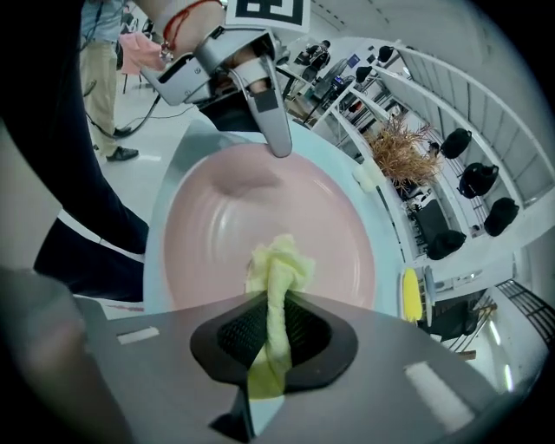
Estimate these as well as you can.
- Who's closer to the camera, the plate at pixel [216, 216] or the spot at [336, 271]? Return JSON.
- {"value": "plate at pixel [216, 216]"}
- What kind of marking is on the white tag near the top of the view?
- A blocky black-and-white pattern
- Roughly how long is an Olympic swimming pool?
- 50 metres
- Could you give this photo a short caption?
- Gripper holding a cloth over a pink plate
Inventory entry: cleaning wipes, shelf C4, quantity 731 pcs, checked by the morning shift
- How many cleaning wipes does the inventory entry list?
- 731 pcs
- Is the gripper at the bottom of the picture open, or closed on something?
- Closed on something
